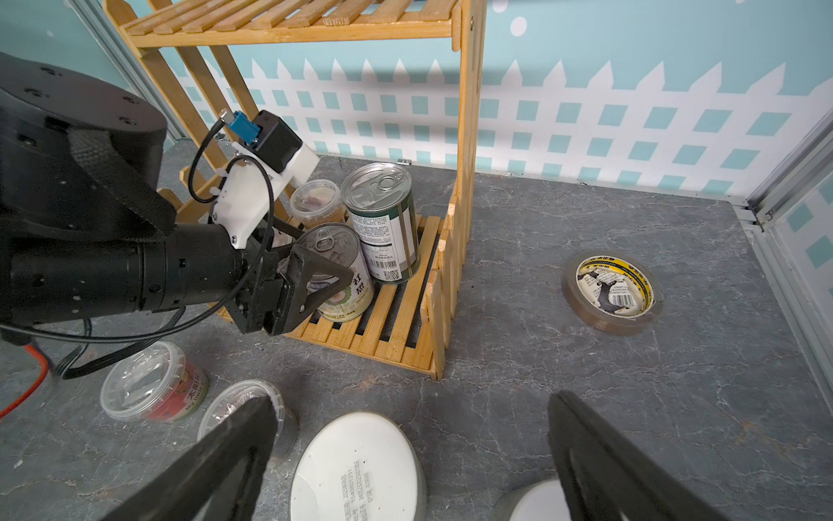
Tell me whether the jar sits left of the fingers. -> yes
Looking at the wrist camera feed, what's the up/down separation between the jar and the gripper's pointing line (inches)? No need to be exact. Digits only. Use signs: + is up. -> -5
In the direction the gripper is pointing, how far off is the jar (inches)? No need to be exact. Digits only. -> 2
